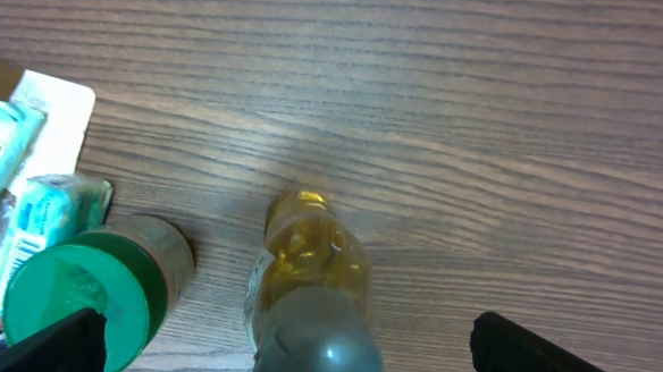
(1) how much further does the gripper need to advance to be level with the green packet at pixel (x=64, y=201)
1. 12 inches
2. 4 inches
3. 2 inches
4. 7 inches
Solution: 2
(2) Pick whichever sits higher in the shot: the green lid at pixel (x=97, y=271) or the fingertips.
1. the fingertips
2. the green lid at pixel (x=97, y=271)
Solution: 2
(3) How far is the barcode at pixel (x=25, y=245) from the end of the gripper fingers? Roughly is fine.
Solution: 7 inches.
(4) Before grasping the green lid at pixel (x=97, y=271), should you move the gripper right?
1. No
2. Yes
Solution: 1
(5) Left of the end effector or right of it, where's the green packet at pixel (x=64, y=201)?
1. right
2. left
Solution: 2
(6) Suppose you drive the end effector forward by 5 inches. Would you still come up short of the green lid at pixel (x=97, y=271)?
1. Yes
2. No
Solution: 2
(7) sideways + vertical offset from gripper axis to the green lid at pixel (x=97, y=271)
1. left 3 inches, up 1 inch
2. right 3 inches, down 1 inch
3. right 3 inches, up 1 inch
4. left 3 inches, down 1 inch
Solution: 4
